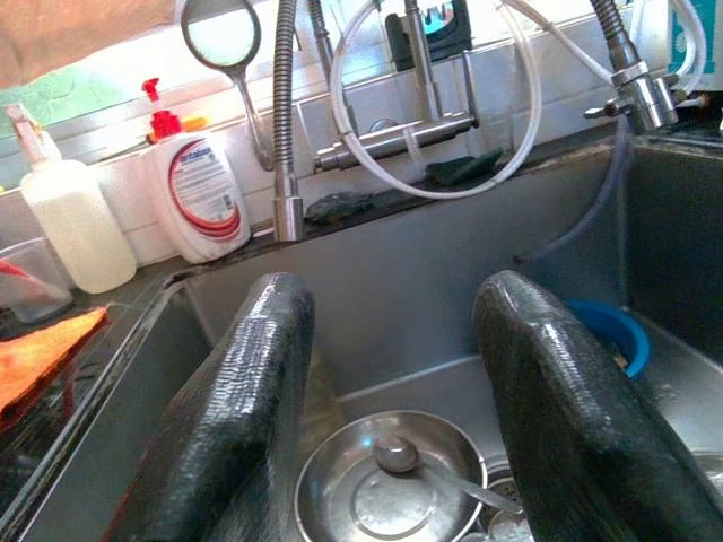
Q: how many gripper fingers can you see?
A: two fingers
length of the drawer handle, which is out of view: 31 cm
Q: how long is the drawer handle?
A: 31 cm
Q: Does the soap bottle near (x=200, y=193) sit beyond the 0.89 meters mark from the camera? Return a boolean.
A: False
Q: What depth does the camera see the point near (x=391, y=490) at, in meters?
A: 0.437
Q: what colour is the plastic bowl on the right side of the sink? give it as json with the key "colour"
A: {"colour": "blue"}
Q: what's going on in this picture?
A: a gripper with two dark fingers is over a metal sink holding some dishes, with bottles, taps and hoses along the back.
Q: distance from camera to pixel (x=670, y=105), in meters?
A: 0.334
